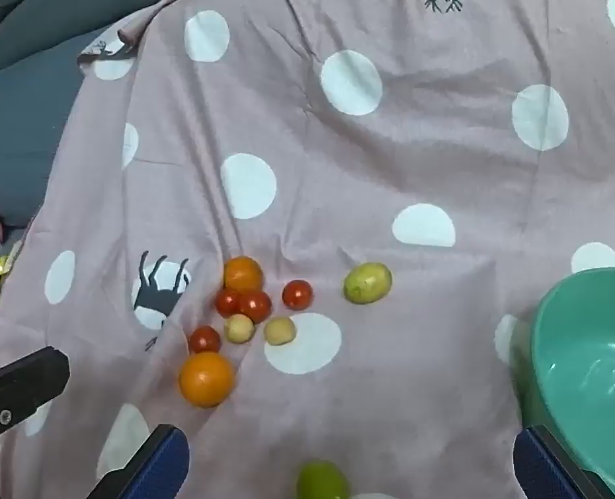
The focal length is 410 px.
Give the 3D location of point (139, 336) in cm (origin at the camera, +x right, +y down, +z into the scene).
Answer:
(-17.4, 8.3, 38.5)

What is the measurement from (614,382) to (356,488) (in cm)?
23.0

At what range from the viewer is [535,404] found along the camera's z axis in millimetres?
197

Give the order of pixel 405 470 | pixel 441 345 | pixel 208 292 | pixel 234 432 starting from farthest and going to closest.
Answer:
pixel 208 292
pixel 441 345
pixel 234 432
pixel 405 470

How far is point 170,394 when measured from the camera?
31.5 cm

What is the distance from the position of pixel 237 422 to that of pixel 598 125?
1.524 ft

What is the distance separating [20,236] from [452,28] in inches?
30.43

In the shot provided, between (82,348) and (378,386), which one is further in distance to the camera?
(82,348)

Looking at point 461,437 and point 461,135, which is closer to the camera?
point 461,437

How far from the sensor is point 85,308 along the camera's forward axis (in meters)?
0.39

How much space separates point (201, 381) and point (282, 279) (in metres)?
0.16

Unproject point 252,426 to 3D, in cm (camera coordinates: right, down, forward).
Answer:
(-4.4, 13.4, 28.9)

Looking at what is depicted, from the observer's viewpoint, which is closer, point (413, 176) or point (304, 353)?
point (304, 353)

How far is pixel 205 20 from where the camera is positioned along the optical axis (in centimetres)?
43.5

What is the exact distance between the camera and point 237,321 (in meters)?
0.36

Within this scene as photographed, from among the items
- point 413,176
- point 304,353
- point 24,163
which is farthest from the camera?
point 24,163

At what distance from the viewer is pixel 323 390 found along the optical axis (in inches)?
12.19

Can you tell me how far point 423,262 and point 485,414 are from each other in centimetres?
17.4

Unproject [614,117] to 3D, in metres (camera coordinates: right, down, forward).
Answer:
(0.326, -0.162, 0.338)

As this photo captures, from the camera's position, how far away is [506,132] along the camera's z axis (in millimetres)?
380

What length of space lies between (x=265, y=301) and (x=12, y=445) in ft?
0.98

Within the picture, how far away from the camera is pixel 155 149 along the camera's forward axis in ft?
1.45

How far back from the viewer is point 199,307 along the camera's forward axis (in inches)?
14.72
